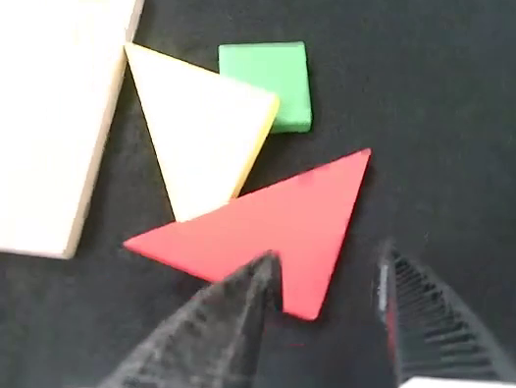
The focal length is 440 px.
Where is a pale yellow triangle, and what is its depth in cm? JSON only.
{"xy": [208, 119], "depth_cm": 17.5}
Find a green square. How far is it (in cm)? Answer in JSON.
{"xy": [273, 67], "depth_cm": 18.6}
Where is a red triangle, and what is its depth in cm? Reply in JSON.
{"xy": [297, 217], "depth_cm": 16.9}
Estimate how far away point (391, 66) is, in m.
0.199
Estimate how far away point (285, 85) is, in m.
0.184
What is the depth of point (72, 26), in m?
0.187
